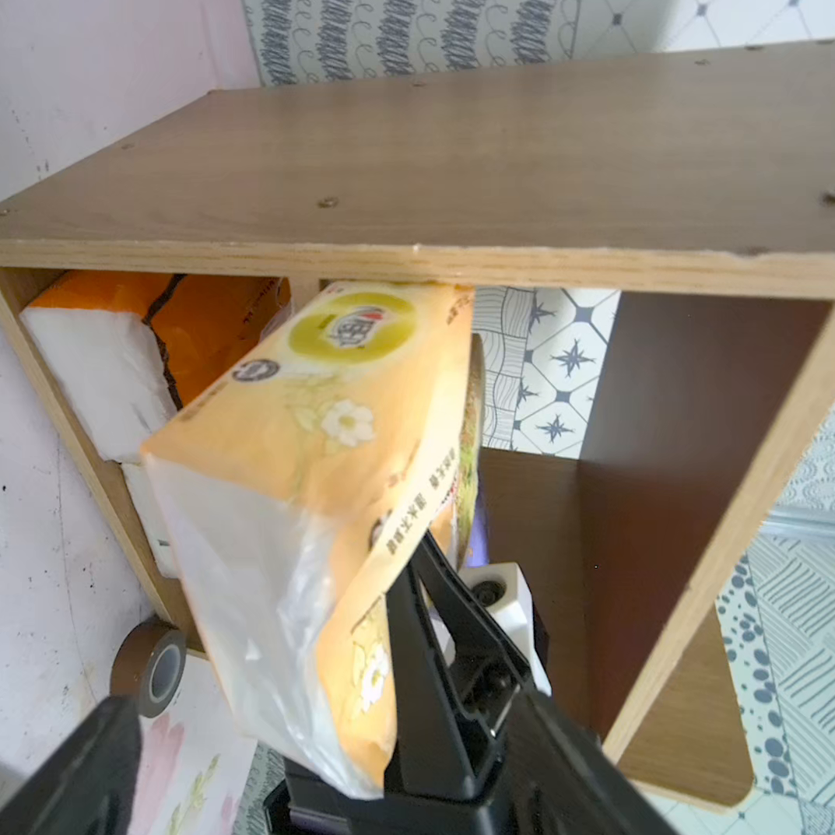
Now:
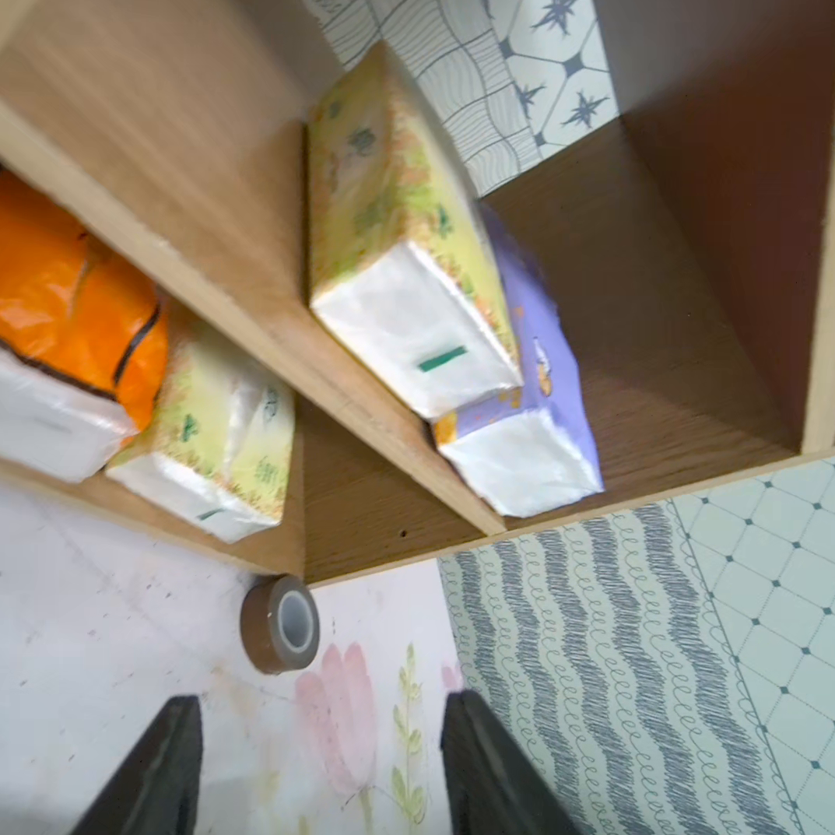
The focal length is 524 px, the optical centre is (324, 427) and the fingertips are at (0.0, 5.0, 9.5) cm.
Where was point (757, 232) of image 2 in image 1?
[626, 603]
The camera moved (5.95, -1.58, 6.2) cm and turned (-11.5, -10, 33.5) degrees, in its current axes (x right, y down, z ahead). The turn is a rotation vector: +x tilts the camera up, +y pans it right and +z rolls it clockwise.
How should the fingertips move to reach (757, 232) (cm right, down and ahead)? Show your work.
Same point in image 1: (626, 603)
Lens distortion: small, but non-square pixels can throw off triangulation
Depth ≈ 18.9 cm
Right of the camera ≈ 15.7 cm
Down from the camera ≈ -6.6 cm
Offset = (right, down, depth) − fingertips = (15.7, -6.6, 18.9) − (0.0, 5.0, 9.5) = (15.7, -11.6, 9.4) cm
If I closed now, would that point be between the fingertips? no
